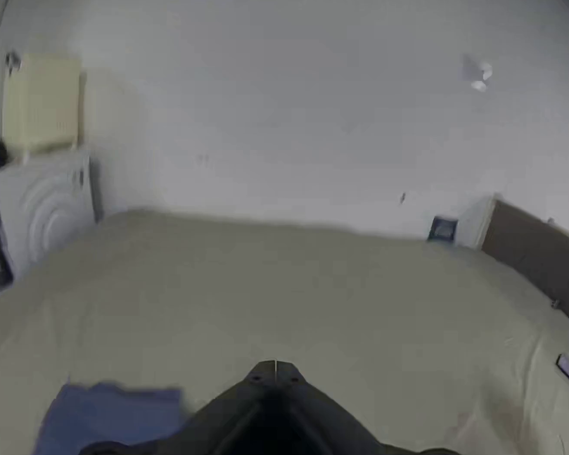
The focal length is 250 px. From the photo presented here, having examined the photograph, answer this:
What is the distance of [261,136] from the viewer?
41.38 inches

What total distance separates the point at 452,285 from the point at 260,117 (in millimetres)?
1011

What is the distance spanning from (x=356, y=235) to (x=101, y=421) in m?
1.074

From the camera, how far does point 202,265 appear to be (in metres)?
0.673

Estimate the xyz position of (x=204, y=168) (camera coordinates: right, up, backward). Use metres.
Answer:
(-0.368, 0.284, -1.095)

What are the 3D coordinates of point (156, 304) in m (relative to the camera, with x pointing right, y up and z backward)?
(-0.286, -0.166, -0.479)

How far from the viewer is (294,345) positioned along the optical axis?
42.2 cm

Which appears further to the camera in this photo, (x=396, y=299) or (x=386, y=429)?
(x=396, y=299)

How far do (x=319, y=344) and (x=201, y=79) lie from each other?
1140 mm

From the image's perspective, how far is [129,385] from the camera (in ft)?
0.921

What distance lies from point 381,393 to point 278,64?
1.191m

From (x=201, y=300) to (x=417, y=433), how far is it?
506 mm

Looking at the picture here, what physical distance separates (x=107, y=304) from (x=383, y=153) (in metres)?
1.185

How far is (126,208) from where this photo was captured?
1.147 m

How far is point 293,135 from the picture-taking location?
3.439 ft

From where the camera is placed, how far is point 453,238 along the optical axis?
46.81 inches

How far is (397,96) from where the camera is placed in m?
0.974

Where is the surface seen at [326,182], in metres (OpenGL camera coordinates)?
(0.191, 0.211, -1.112)

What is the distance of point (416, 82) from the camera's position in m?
0.942

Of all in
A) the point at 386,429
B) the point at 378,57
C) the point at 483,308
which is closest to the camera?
the point at 386,429

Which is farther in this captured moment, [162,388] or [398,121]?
[398,121]

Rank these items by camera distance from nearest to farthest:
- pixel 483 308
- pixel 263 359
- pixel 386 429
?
pixel 386 429
pixel 263 359
pixel 483 308

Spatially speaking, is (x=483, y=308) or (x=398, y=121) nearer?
(x=483, y=308)
